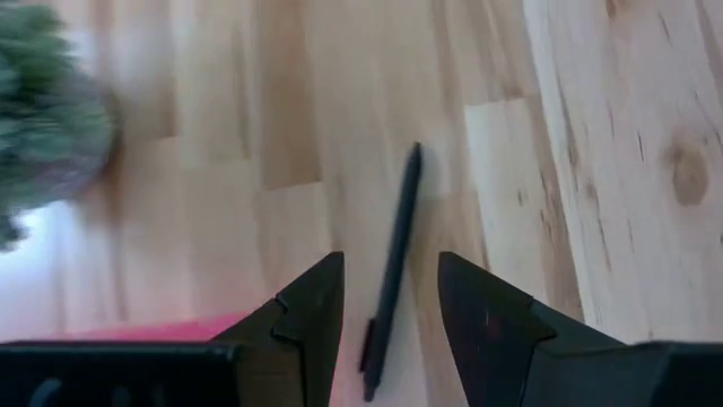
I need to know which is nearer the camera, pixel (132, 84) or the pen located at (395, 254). Closer: the pen located at (395, 254)
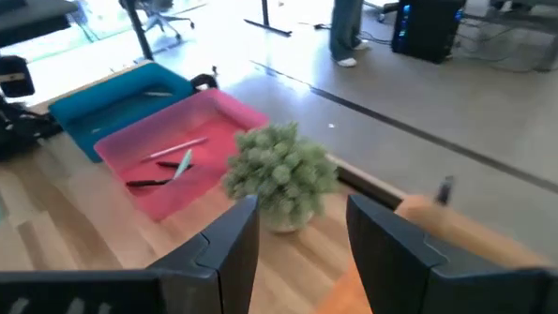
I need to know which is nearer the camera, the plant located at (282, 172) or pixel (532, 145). Closer: the plant located at (282, 172)
